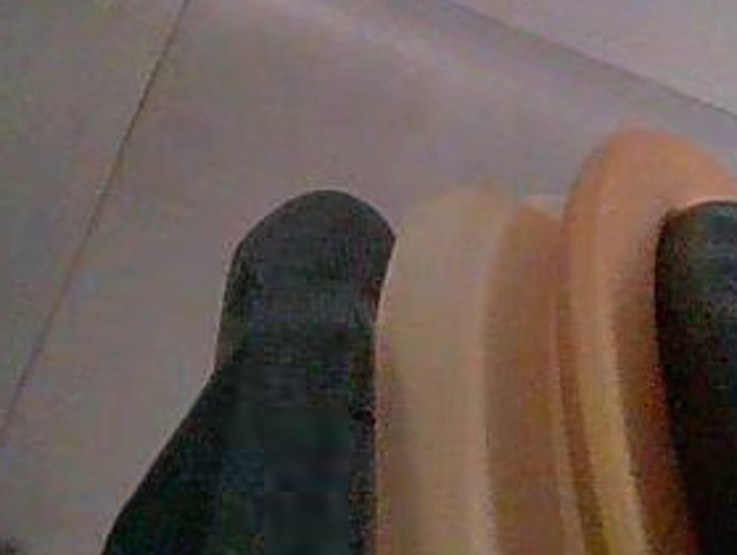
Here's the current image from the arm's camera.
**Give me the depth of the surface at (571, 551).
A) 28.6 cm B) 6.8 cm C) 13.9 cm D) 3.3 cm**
B

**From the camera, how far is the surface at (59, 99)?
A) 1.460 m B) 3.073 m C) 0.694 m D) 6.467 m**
C

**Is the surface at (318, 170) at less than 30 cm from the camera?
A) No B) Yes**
A

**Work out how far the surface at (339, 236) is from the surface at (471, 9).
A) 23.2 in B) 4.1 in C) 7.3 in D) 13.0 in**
A

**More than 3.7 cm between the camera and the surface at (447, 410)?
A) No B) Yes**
B

